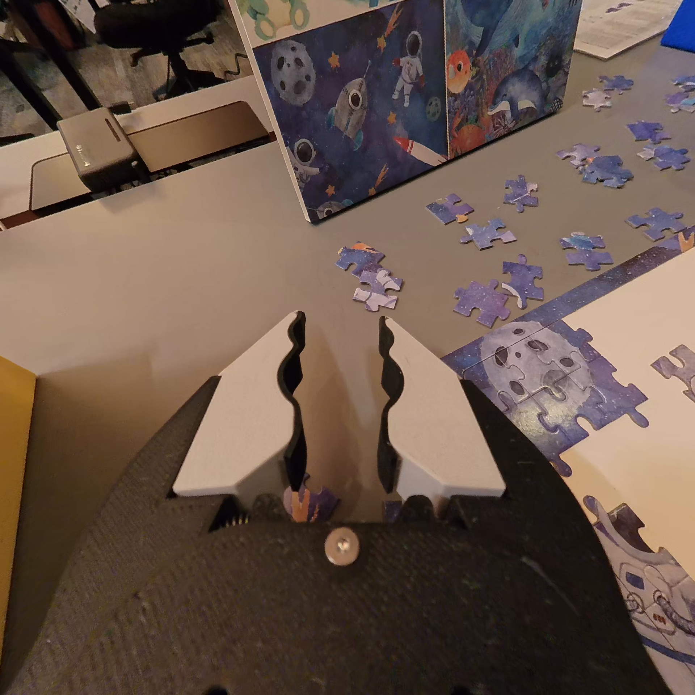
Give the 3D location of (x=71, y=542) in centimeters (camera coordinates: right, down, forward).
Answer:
(-14.4, 10.2, 15.3)

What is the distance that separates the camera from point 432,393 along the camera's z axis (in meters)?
0.088

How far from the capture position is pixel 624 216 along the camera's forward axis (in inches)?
9.20

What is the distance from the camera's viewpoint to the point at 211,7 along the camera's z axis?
1.439m

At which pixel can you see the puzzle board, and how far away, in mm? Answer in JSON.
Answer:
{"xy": [619, 338], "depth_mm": 185}

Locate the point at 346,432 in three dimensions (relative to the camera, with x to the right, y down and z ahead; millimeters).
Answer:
(-1, 49, 170)

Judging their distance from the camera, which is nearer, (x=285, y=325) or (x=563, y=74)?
(x=285, y=325)

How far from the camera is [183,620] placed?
42 millimetres

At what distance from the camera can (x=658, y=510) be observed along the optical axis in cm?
14.1

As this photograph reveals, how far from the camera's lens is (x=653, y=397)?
0.546 feet

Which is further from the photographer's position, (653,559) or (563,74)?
(563,74)

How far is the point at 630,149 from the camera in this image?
27.2 centimetres

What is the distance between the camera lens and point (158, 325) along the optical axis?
21.5 cm

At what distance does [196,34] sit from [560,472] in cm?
372.6

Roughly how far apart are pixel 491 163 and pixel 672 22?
332mm

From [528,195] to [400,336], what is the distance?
0.752ft

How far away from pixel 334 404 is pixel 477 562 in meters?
0.133
